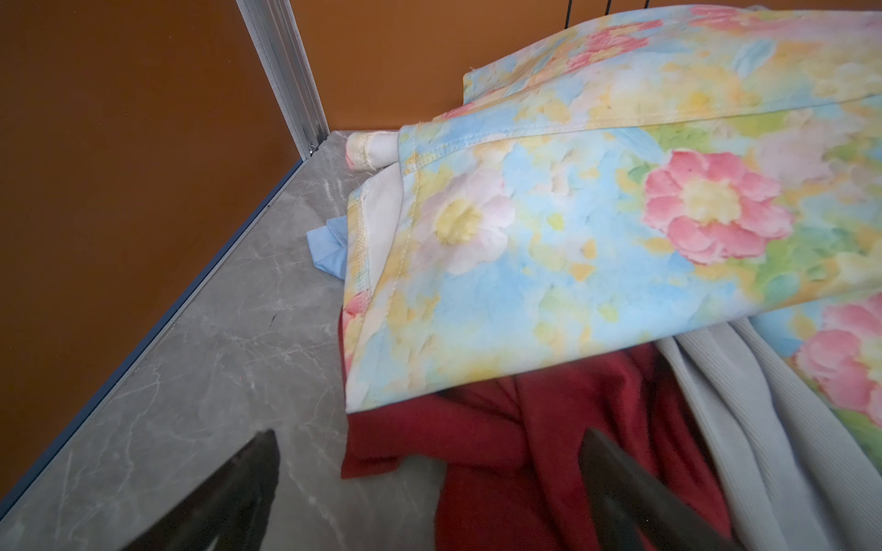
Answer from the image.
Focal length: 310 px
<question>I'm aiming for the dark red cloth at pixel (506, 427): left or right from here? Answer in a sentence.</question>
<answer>The dark red cloth at pixel (506, 427) is positioned to the gripper's right.</answer>
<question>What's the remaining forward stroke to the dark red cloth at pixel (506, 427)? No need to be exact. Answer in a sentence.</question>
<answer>To be level with the dark red cloth at pixel (506, 427), the gripper must still advance 1 in.</answer>
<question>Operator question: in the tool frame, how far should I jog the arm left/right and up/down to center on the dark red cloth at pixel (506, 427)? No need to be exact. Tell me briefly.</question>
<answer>The gripper should go 1 in right and 1 in down.</answer>
